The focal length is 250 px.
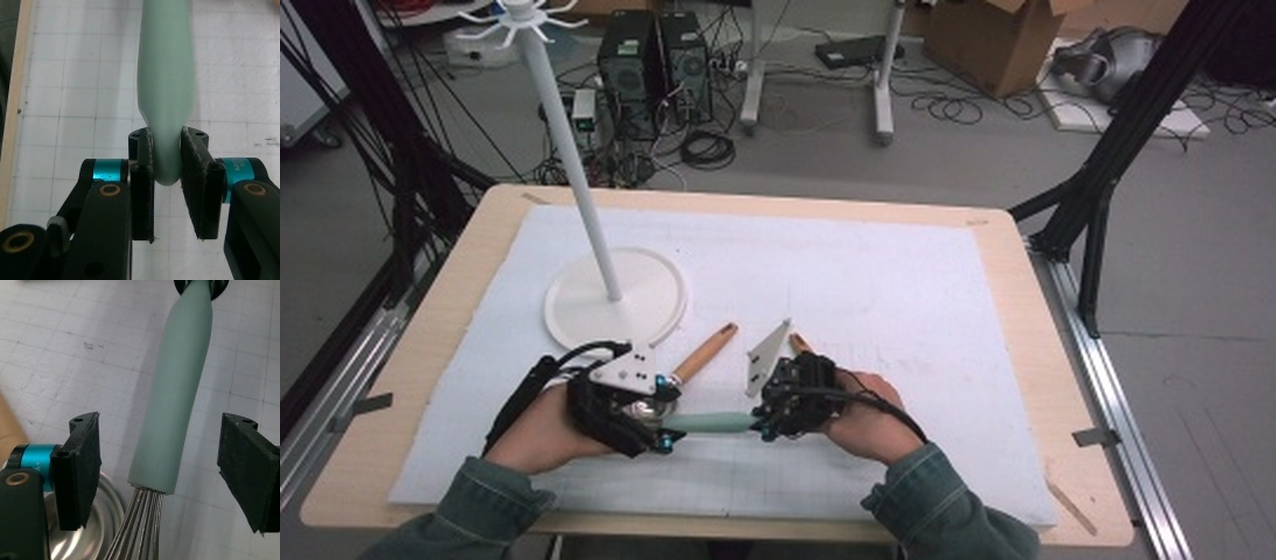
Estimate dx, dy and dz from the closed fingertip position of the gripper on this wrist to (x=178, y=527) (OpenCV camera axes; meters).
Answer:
(0.014, 0.056, 0.034)

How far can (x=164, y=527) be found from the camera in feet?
0.483

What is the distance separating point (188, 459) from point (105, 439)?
0.055 m

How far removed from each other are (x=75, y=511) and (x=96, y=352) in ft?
0.471

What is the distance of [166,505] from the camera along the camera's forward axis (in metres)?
0.152

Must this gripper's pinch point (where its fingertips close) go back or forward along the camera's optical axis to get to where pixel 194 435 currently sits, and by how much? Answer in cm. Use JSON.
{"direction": "forward", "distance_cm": 5.6}

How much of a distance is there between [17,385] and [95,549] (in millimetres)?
124

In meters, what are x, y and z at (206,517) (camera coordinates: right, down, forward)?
(0.039, 0.058, 0.150)

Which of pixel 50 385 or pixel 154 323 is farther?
pixel 154 323

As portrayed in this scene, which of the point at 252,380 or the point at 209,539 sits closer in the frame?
the point at 209,539

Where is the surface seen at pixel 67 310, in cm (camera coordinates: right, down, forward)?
(-6.1, -9.2, 21.1)

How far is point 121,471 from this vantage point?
159mm

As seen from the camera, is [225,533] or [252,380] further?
[252,380]

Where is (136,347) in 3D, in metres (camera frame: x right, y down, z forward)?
(-0.002, -0.057, 0.197)

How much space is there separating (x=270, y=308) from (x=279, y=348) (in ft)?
0.137

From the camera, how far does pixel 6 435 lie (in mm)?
146

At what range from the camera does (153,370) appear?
18.9cm

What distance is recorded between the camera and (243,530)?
0.485 ft

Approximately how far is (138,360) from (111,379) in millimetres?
26

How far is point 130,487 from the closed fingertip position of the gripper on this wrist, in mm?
56

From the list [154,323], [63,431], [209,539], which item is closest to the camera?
[209,539]

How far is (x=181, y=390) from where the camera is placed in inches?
4.39

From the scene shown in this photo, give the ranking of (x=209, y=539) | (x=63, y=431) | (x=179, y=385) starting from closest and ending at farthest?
(x=179, y=385)
(x=209, y=539)
(x=63, y=431)

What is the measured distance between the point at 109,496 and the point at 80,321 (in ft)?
0.470

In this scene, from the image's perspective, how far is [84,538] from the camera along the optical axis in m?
0.137

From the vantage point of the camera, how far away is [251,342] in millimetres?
201

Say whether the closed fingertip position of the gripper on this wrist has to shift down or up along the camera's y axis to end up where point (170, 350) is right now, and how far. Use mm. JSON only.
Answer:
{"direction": "up", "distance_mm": 41}
